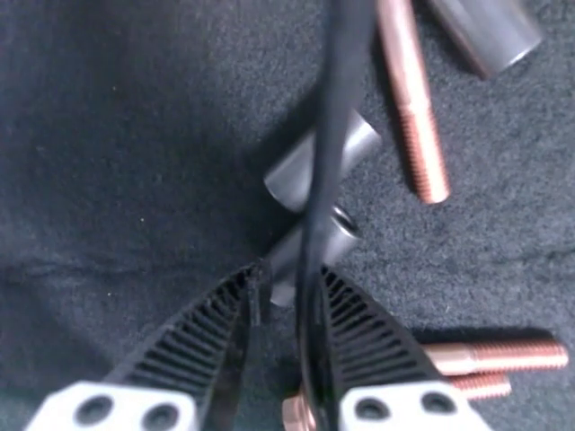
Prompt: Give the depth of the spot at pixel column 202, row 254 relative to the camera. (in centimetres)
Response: 16.9cm

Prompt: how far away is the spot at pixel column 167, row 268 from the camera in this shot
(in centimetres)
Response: 17.5cm

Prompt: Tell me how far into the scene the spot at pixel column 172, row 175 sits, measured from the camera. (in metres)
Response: 0.164m

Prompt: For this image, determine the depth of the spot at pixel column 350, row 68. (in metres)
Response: 0.133m

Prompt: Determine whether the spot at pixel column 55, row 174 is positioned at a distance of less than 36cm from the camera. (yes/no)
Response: yes

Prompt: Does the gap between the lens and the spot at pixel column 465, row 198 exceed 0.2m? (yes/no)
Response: no

